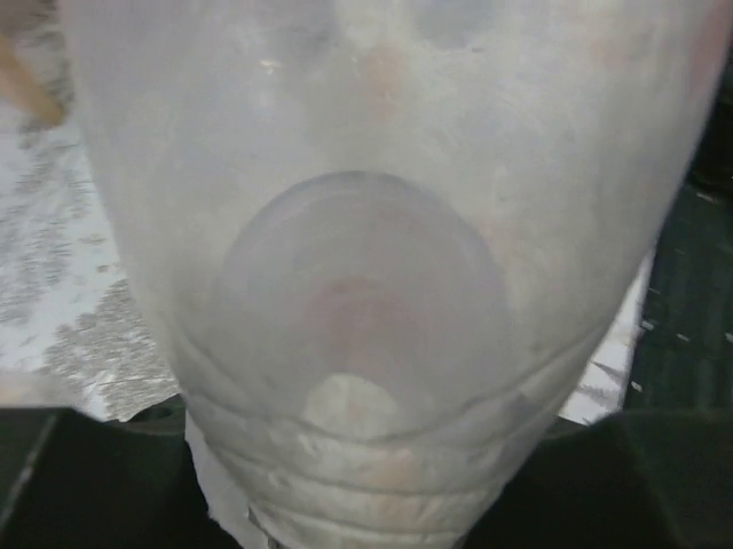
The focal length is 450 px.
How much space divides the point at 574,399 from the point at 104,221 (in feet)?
1.081

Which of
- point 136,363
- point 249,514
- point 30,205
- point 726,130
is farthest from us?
point 726,130

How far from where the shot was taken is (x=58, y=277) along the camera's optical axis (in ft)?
0.940

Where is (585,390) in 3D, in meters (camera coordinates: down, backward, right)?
(0.071, -0.284, 0.146)

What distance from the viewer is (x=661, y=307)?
0.310 m

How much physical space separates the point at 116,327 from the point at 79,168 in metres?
0.123

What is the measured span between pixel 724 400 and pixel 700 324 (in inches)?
2.03

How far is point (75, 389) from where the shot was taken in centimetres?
26.4

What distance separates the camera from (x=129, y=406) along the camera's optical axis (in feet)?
0.861

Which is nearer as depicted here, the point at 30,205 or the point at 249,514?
the point at 249,514

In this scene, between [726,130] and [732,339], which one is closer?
[732,339]

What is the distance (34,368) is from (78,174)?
0.445ft

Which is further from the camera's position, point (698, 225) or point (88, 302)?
point (698, 225)

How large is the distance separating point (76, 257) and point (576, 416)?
0.336 meters

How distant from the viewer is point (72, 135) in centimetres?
32.3

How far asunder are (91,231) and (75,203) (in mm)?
26

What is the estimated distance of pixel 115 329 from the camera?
0.910ft

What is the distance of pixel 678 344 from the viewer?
30.2 cm

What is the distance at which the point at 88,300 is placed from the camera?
11.13 inches

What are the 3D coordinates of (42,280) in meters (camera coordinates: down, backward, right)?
(0.001, -0.285, -0.202)

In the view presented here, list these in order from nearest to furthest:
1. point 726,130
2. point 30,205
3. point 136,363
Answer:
point 136,363
point 30,205
point 726,130

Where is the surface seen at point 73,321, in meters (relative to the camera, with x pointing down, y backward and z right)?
(0.027, -0.277, -0.177)

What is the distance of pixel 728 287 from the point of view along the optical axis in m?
0.319
